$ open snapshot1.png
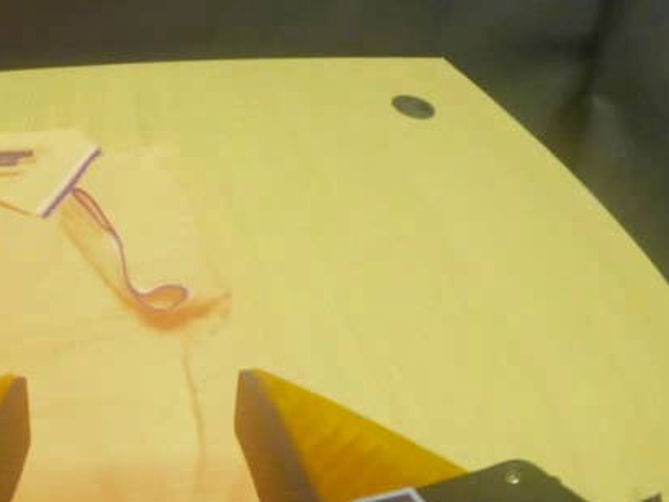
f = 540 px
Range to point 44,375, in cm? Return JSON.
{"answer_cm": 26.7}
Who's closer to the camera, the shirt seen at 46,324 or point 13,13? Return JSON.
{"answer": "shirt seen at 46,324"}
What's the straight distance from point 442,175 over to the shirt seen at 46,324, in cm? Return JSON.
{"answer_cm": 38.5}
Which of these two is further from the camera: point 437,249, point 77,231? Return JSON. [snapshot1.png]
{"answer": "point 437,249"}
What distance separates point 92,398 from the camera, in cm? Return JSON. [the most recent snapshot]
{"answer_cm": 26.9}
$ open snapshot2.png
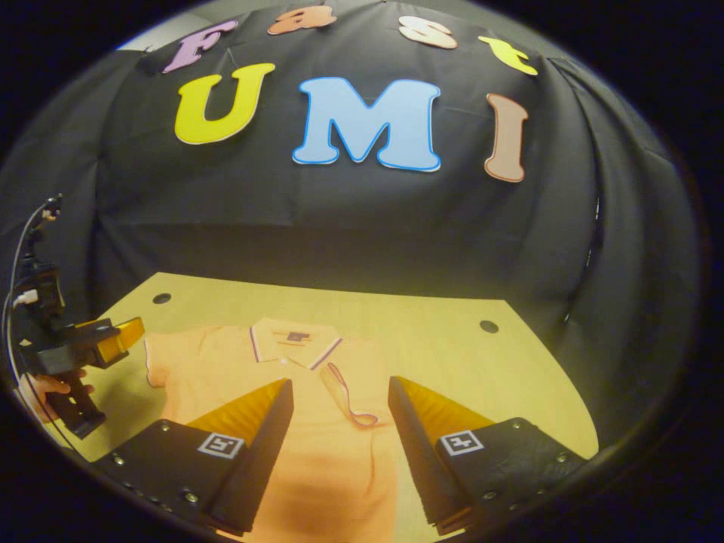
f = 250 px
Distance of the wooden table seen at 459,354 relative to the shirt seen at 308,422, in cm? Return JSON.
{"answer_cm": 31.2}
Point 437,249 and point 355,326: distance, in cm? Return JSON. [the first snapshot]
{"answer_cm": 11.6}
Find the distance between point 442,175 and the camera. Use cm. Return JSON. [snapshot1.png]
{"answer_cm": 51.2}
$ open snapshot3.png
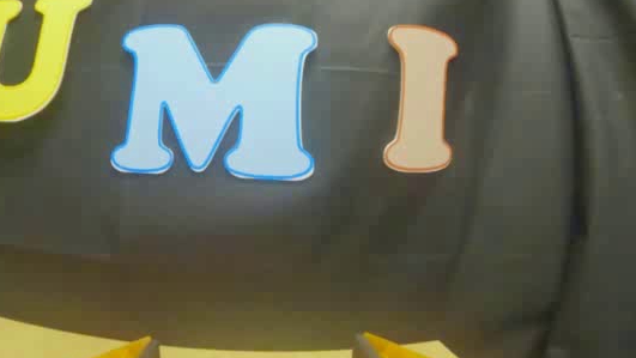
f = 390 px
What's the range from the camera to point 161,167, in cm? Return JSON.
{"answer_cm": 59.4}
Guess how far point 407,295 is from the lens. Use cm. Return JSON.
{"answer_cm": 68.6}
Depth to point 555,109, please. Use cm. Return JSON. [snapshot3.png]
{"answer_cm": 71.1}
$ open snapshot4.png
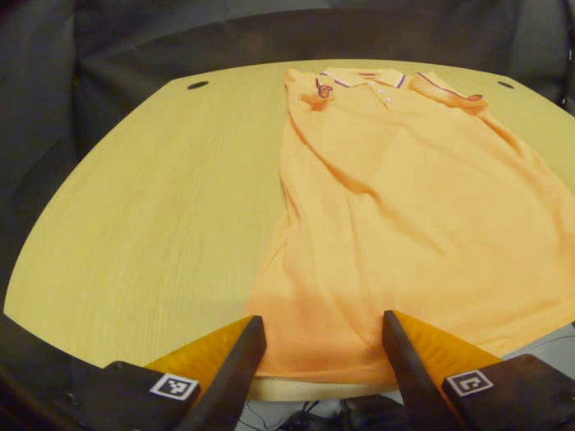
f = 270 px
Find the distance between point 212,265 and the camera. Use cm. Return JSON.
{"answer_cm": 19.2}
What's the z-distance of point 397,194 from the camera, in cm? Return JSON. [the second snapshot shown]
{"answer_cm": 53.5}
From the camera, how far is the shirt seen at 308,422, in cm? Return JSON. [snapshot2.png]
{"answer_cm": 25.8}
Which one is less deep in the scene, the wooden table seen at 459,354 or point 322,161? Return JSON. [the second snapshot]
{"answer": "wooden table seen at 459,354"}
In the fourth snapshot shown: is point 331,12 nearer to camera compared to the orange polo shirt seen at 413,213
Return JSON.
{"answer": false}
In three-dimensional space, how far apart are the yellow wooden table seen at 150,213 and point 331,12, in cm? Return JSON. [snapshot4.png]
{"answer_cm": 72.9}
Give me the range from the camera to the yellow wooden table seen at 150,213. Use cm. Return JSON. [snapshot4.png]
{"answer_cm": 24.3}
